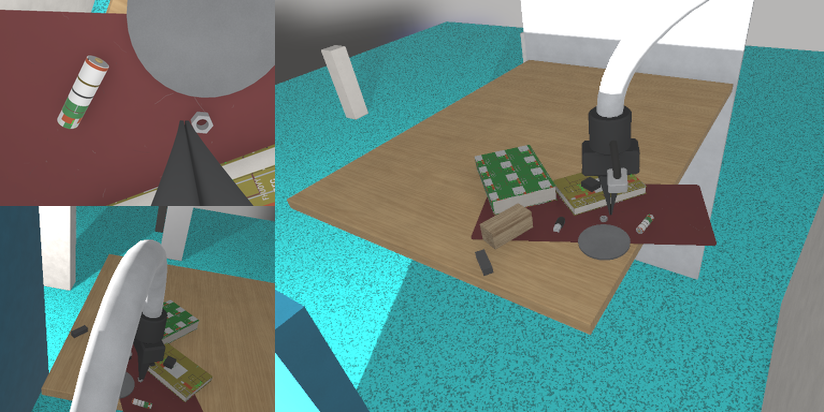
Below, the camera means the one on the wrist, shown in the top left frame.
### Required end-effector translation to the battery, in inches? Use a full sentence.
To land the fingertips on the battery, translate the gripper 2.5 in left, 0.8 in up and 0.3 in forward.

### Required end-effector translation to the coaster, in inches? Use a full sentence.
To land the fingertips on the coaster, translate the gripper 0.6 in right, 2.4 in up and 0.6 in forward.

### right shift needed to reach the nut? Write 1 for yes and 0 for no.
1

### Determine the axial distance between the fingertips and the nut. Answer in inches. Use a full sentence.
In the pointing direction, the distance still to close between the jaws and the nut is 0.7 in.

